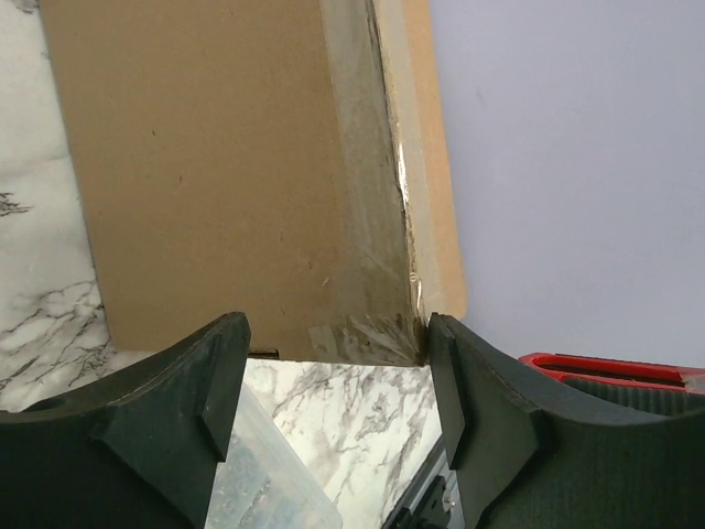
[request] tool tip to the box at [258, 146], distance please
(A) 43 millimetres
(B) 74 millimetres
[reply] (B) 74 millimetres
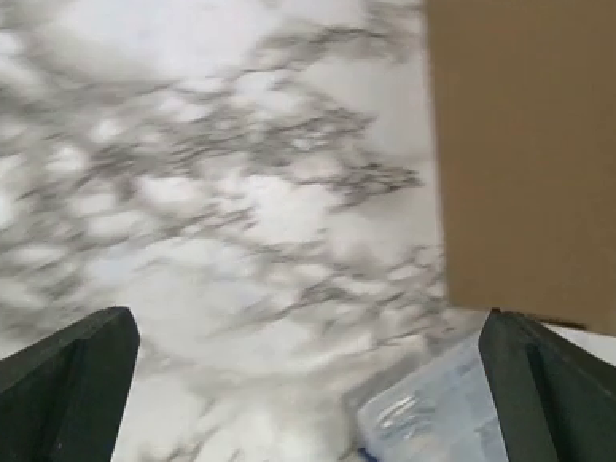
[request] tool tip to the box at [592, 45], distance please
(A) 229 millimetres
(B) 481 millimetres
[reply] (A) 229 millimetres
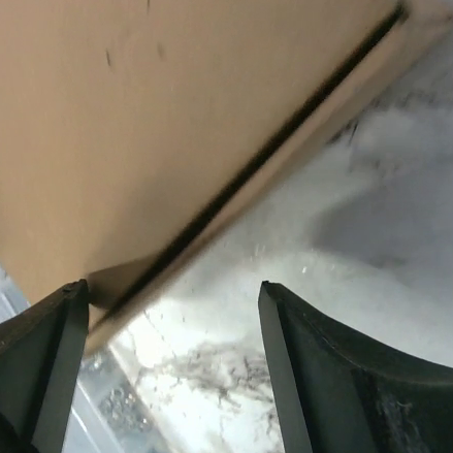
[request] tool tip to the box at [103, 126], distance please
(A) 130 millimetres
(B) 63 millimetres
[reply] (B) 63 millimetres
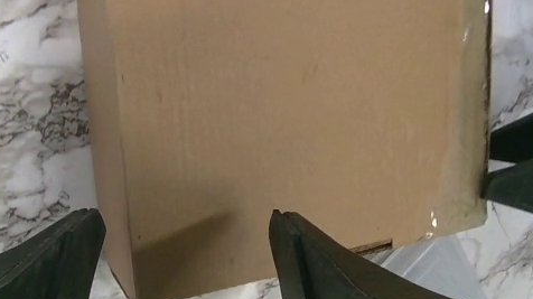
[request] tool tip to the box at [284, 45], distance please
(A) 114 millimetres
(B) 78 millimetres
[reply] (B) 78 millimetres
